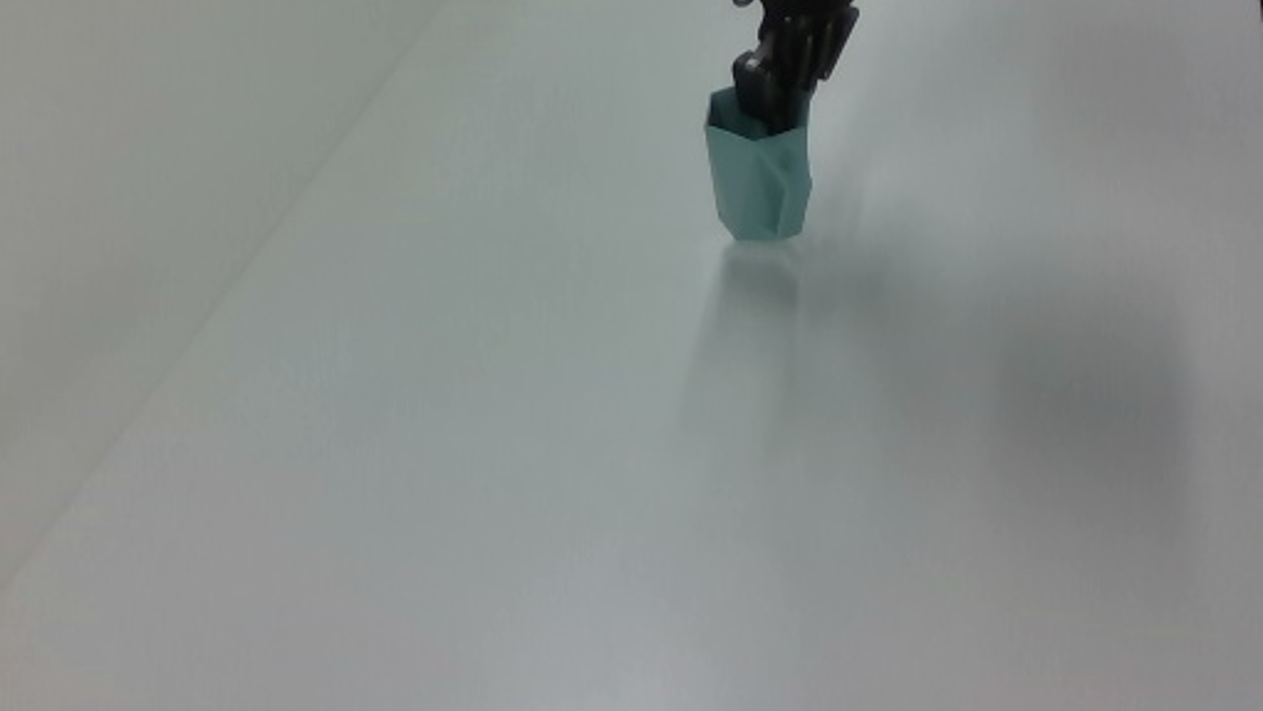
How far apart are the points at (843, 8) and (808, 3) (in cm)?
9.2
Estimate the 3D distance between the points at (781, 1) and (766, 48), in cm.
3.5
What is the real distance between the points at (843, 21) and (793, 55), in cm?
6.5
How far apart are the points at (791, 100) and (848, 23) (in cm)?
7.4
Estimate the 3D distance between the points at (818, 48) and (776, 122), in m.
0.067
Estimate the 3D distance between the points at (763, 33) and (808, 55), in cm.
4.5
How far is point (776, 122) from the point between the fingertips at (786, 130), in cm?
2.1
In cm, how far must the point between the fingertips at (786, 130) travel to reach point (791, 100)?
4.3
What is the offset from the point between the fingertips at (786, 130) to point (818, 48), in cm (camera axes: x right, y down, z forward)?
1.3, -5.6, -5.3
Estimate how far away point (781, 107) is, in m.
1.140
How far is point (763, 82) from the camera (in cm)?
109.4
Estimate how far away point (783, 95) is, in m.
1.115
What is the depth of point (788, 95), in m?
1.128
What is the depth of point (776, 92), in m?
1.105
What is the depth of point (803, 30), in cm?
108.7
